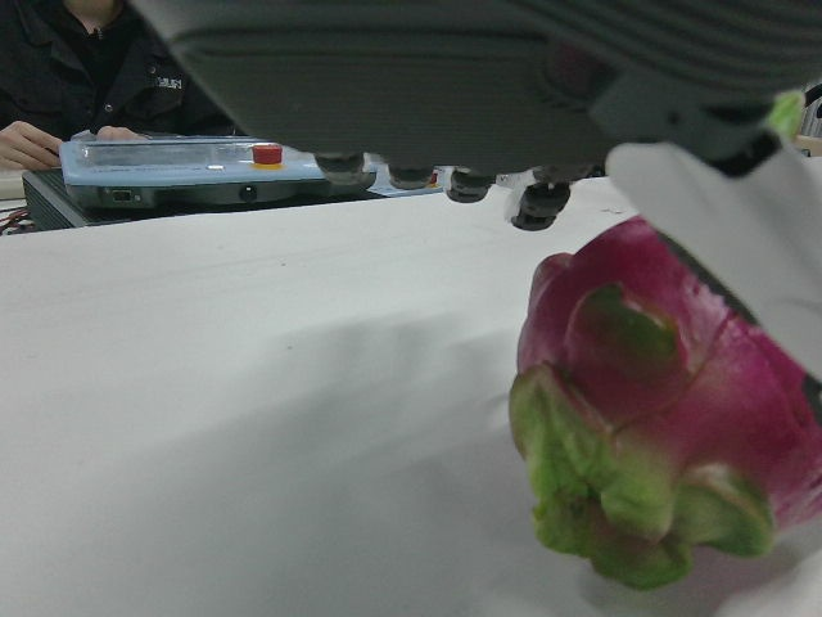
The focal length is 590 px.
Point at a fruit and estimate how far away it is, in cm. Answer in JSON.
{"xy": [655, 437], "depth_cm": 14.3}
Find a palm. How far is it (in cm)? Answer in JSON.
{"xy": [450, 77], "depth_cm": 8.2}
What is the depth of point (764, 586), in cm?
17.6
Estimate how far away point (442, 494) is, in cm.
20.2
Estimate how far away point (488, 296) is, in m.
0.370
